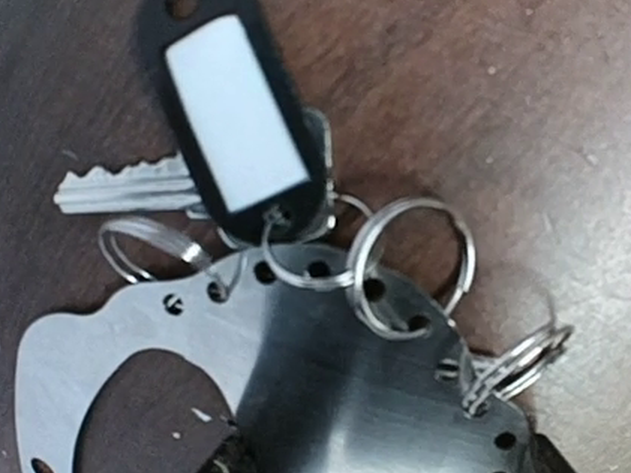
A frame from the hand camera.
point [284, 54] depth value = 7.7 cm
distance from camera to point [447, 141] = 7.7 cm
Euclidean point [432, 198]–point [447, 141] = 0.9 cm
sensor-to-point [221, 195] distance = 8.1 cm
point [556, 385] distance from lens = 8.6 cm
point [228, 354] observed depth = 9.2 cm
point [577, 198] camera depth = 7.6 cm
true distance point [577, 198] to point [221, 195] = 5.9 cm
